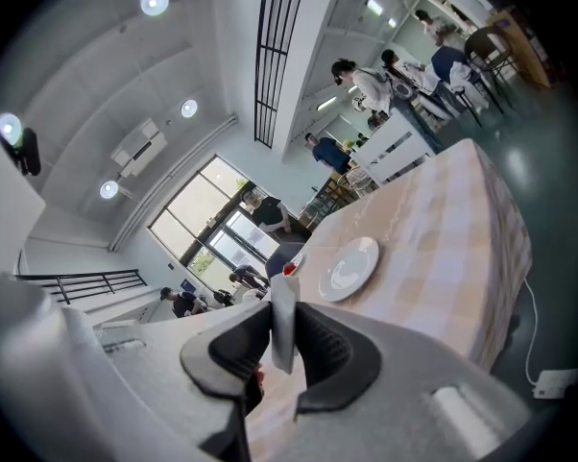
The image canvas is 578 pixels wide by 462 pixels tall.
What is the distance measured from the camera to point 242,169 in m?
4.309

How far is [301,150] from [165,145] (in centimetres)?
438.4

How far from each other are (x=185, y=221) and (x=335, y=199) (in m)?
4.415

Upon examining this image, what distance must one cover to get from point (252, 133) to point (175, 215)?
378.4 centimetres

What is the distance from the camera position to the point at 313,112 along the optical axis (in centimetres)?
372.6

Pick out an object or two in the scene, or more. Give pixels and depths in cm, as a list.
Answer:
- empty white plate [349, 268]: 27.0 cm
- thin white strip [283, 318]: 9.0 cm

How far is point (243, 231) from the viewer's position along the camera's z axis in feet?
13.448

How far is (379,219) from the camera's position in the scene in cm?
30.0

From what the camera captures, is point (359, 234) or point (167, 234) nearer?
point (359, 234)

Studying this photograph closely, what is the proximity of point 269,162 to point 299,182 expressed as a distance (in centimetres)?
119.5

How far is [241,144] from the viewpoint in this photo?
440.2cm

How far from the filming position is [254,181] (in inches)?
169.86

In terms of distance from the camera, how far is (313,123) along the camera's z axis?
14.238 ft

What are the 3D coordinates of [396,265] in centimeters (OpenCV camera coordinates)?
(15.4, 5.0, 18.1)

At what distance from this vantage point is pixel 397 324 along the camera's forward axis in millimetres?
121

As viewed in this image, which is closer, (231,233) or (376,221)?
(376,221)

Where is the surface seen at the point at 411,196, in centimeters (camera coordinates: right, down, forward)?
(24.9, -6.9, 24.2)

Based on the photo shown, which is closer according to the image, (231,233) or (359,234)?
(359,234)
